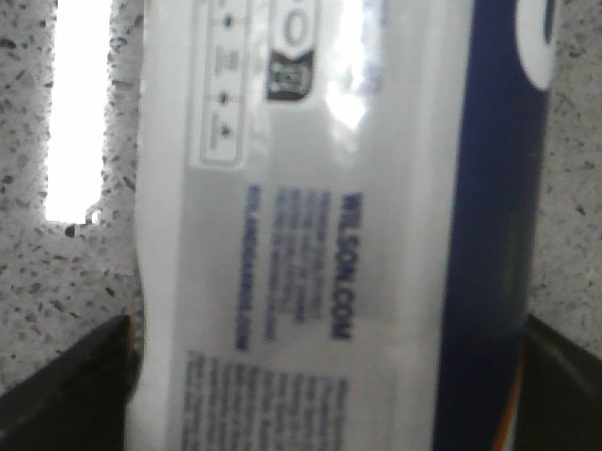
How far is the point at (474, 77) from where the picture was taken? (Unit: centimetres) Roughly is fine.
7 centimetres.
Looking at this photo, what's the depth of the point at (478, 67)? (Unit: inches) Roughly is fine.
3 inches.
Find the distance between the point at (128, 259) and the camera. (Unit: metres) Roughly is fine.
0.13 metres.
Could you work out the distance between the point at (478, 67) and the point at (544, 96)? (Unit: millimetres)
14 millimetres.
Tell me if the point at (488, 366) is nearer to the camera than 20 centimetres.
Yes.
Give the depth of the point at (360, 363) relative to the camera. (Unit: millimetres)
70 millimetres.
